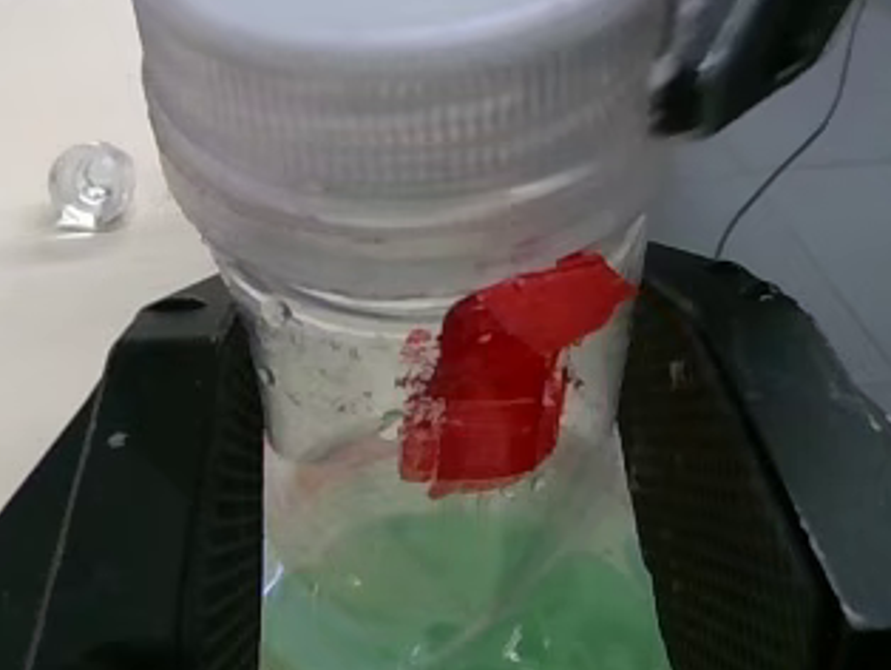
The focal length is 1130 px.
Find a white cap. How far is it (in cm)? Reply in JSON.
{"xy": [401, 15], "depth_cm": 6.3}
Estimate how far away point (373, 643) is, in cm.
9.6
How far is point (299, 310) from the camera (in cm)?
7.5
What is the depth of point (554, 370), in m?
0.075
